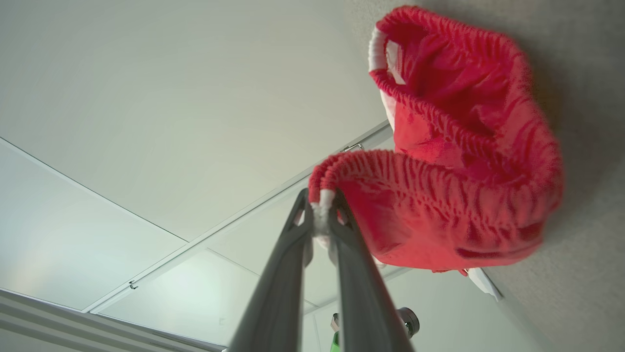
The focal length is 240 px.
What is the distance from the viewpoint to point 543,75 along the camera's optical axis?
0.283 feet

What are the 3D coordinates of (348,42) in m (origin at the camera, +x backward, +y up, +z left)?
(-0.592, 0.325, -0.088)

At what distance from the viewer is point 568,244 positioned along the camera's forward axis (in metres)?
0.14

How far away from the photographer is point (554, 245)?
156 millimetres

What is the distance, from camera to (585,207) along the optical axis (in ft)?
0.36

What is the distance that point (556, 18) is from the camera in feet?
0.23

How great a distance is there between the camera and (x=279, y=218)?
34.79 inches

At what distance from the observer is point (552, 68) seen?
8.1 cm

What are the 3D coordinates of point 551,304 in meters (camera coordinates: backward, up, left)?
(-0.236, -0.135, -0.246)

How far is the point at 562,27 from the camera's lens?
2.75 inches

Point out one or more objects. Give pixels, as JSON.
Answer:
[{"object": "waistband", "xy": [415, 165]}]
